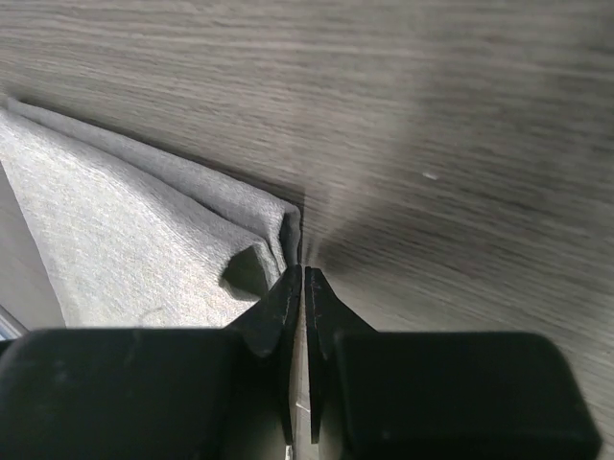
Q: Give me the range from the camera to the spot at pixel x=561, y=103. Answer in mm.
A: 89
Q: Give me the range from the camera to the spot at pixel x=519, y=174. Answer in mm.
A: 100
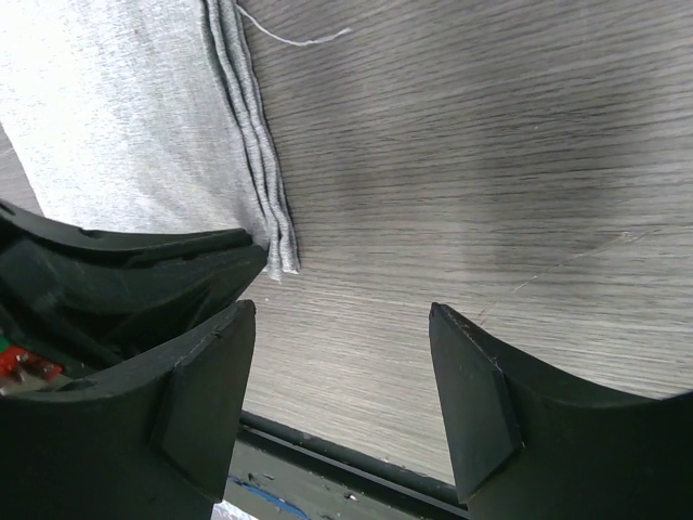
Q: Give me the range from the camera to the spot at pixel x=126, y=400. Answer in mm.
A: 63
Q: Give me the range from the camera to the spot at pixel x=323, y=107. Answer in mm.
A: 171
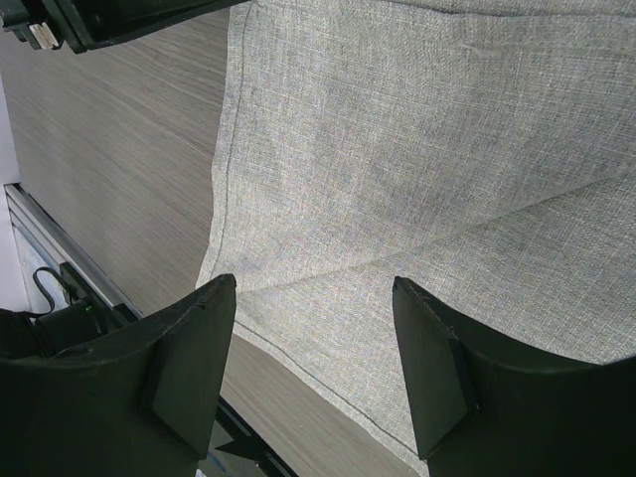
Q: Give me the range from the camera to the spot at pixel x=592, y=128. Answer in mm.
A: 135
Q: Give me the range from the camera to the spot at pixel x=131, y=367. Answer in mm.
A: 68
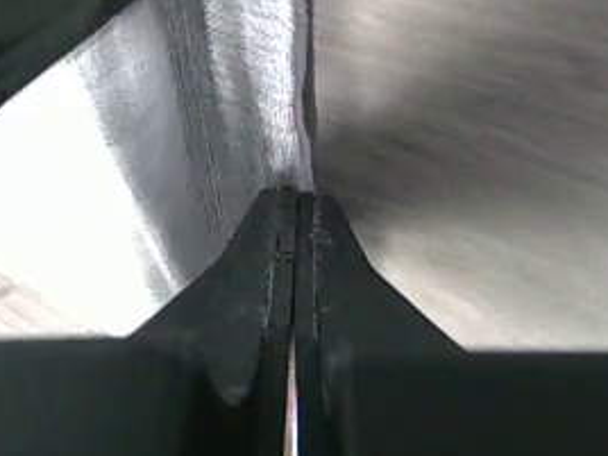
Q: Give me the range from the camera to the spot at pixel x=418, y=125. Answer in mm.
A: 131
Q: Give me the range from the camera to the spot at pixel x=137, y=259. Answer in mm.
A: 192
